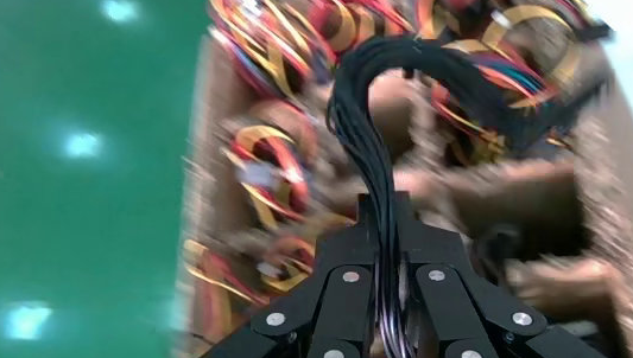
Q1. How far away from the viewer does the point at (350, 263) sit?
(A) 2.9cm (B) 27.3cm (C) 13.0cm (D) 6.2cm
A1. (C)

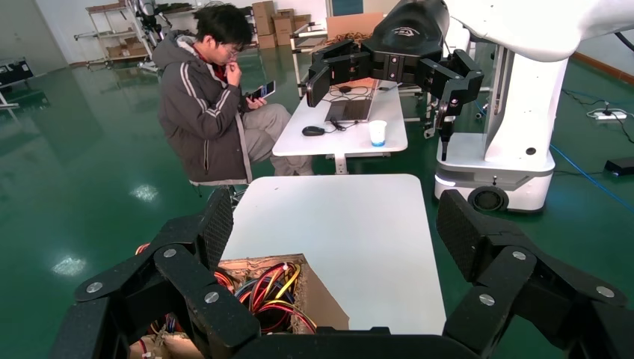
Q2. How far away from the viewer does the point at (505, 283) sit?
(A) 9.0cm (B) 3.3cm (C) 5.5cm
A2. (A)

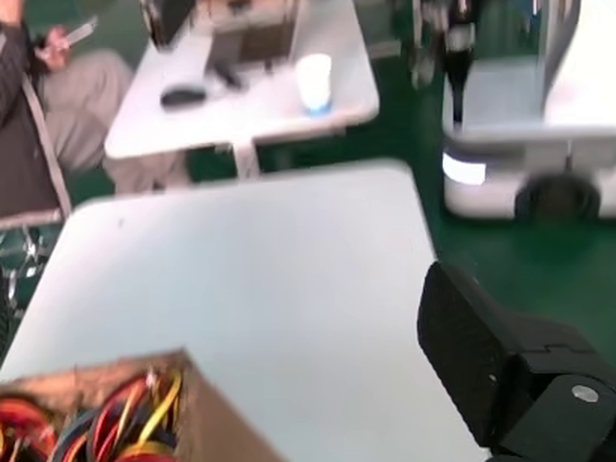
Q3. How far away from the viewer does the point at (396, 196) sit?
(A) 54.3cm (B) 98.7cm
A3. (B)

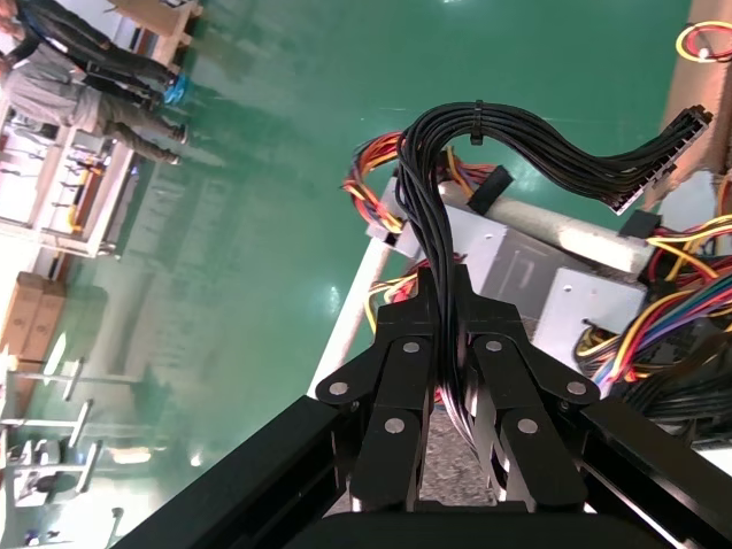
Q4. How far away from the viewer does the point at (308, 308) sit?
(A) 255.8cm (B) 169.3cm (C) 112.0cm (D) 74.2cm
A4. (A)

